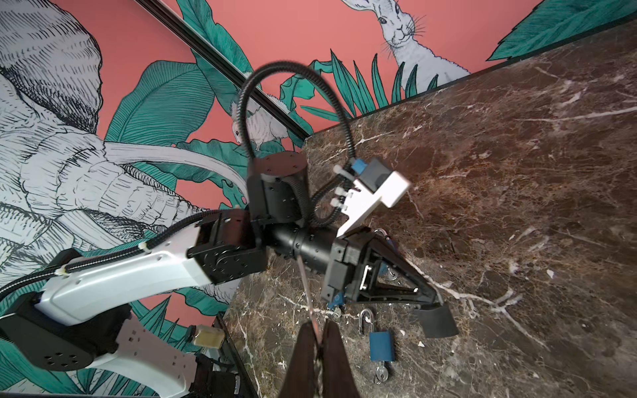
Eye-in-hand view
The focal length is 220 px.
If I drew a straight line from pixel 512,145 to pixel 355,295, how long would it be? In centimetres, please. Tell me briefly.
The estimated distance from pixel 355,295 to pixel 512,145 is 30.6 centimetres.

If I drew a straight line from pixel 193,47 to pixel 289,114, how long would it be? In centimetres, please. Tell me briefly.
The estimated distance from pixel 289,114 to pixel 193,47 is 36.1 centimetres.

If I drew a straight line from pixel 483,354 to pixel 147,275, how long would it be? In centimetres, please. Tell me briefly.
The estimated distance from pixel 147,275 to pixel 483,354 is 39.1 centimetres.

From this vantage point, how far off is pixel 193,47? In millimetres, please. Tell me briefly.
The depth of pixel 193,47 is 715 millimetres.

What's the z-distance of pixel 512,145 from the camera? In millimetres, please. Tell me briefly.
The range from the camera to pixel 512,145 is 321 millimetres.

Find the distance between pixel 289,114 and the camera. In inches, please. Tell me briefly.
The camera sees pixel 289,114 at a depth of 34.8 inches.

